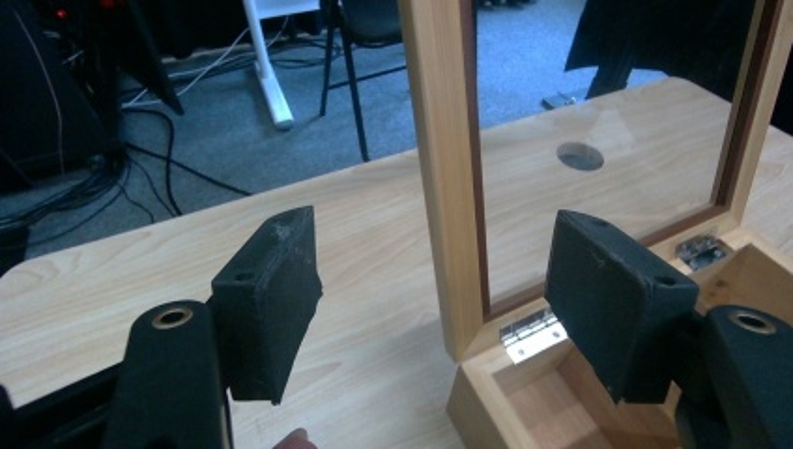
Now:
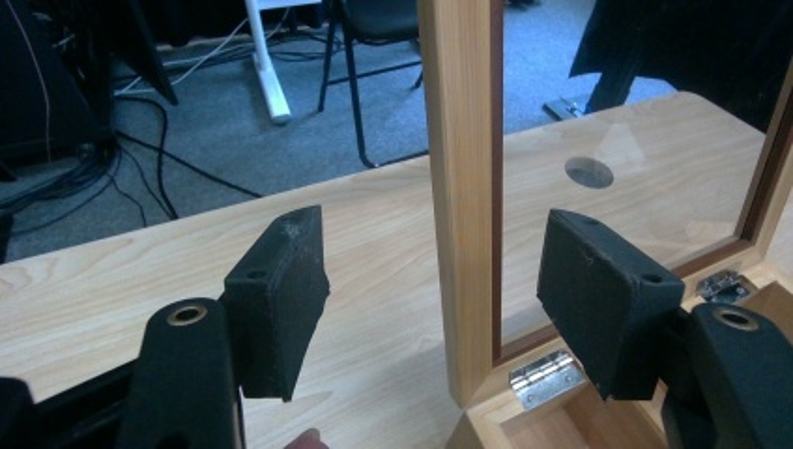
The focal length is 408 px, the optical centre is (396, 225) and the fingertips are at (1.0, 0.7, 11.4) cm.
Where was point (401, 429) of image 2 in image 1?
[405, 394]
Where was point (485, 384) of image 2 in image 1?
[477, 339]
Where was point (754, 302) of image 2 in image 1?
[732, 264]
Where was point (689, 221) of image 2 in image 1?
[677, 198]
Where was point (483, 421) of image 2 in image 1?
[477, 372]
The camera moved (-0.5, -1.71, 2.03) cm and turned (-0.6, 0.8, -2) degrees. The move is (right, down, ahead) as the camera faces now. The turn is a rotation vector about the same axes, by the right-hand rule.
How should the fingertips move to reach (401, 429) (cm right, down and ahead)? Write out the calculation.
In image 1: (405, 394)
Lens distortion: small
With the camera's turn undone = (405, 394) rotated by (0.6, -0.8, 2) degrees = (393, 389)
Parallax in y = 389 - 429 = -40 px
Pixels from centre = 389 - 225 = 164 px
Depth = (focal length * move down - pixels from centre * move ahead) / parallax = (408 * (-1.71) - 164 * 2.03) / (-40) = (-697.68 - 332.92) / (-40) = -1030.6 / (-40) = 25.8 cm
Right of the camera = (x - centre x) * depth / focal length = (401 - 396) * 25.8 / 408 = 0.3 cm
Down from the camera = (y - centre y) * depth / focal length = (429 - 225) * 25.8 / 408 = 12.9 cm
From the fingertips = (right, down, depth) - fingertips = (0.3, 12.9, 25.8) - (1.0, 0.7, 11.4) = (-0.7, 12.2, 14.4) cm
Between the fingers? no
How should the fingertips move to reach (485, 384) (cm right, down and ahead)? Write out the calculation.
In image 1: (477, 339)
Lens distortion: small
With the camera's turn undone = (477, 339) rotated by (0.6, -0.8, 2) degrees = (467, 337)
Parallax in y = 337 - 384 = -47 px
Pixels from centre = 337 - 225 = 112 px
Depth = (focal length * move down - pixels from centre * move ahead) / parallax = (408 * (-1.71) - 112 * 2.03) / (-47) = (-697.68 - 227.36) / (-47) = -925.04 / (-47) = 19.7 cm
Right of the camera = (x - centre x) * depth / focal length = (485 - 396) * 19.7 / 408 = 4.3 cm
Down from the camera = (y - centre y) * depth / focal length = (384 - 225) * 19.7 / 408 = 7.7 cm
From the fingertips = (right, down, depth) - fingertips = (4.3, 7.7, 19.7) - (1.0, 0.7, 11.4) = (3.3, 7.0, 8.3) cm
Between the fingers? no
